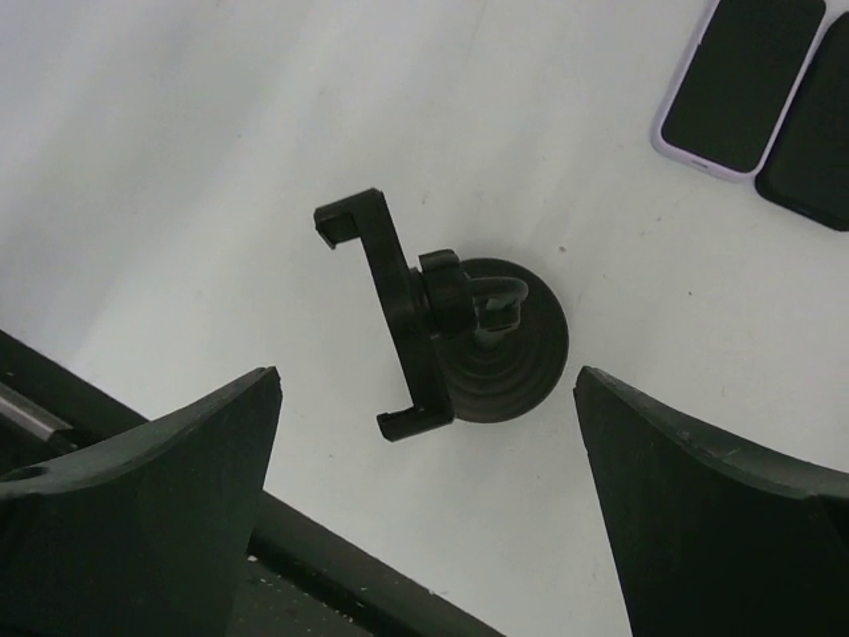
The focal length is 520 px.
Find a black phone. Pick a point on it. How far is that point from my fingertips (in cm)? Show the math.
Where the fingertips would meet: at (426, 381), depth ≈ 14.9 cm
Black phone: at (723, 109), depth ≈ 35.9 cm
Ahead = object depth - fingertip depth = 35.9 - 14.9 = 21.0 cm
Right of the fingertips ≈ 20.6 cm
Down from the fingertips ≈ -16.6 cm
Distance = √(ahead² + right² + down²) = √(21.0² + 20.6² + (-16.6)²) = 33.8 cm
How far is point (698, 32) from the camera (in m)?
0.379
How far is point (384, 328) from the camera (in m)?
0.368
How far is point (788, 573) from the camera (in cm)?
6.2
